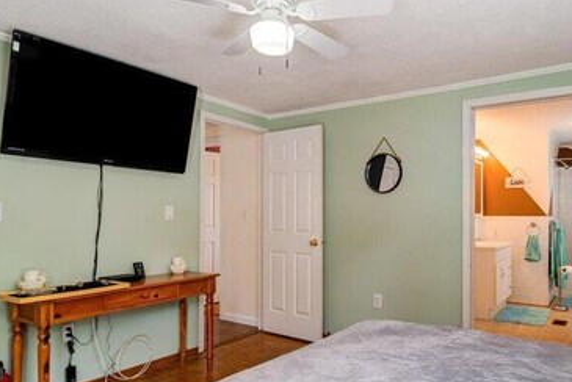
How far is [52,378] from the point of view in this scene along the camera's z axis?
315 cm

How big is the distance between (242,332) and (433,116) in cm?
292

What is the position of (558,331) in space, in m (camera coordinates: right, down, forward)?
(2.84, 1.47, 3.91)

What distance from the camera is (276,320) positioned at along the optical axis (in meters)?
4.42

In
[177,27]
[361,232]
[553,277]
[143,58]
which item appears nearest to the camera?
[177,27]

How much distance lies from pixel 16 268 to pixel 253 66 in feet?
6.53

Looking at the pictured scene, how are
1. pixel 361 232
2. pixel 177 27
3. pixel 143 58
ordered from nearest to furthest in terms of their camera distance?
pixel 177 27 → pixel 143 58 → pixel 361 232

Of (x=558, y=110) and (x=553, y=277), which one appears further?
(x=553, y=277)

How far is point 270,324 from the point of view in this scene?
449 centimetres

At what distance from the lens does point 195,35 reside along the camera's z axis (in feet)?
8.95

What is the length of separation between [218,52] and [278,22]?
123 cm

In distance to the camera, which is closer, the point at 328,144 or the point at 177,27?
the point at 177,27

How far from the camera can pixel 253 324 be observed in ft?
15.8

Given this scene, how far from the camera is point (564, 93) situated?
2.72 meters

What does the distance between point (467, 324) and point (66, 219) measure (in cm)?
304

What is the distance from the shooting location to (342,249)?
4.06 metres

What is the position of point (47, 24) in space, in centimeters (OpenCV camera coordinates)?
(-131, -95, 275)

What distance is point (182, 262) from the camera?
3.64 m

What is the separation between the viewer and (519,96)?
2946 millimetres

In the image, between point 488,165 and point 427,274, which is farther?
point 488,165

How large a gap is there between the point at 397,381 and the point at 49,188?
268 centimetres

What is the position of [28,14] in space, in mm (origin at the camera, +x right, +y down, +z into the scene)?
(-1346, -959, 2645)

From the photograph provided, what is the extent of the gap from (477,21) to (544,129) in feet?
11.6
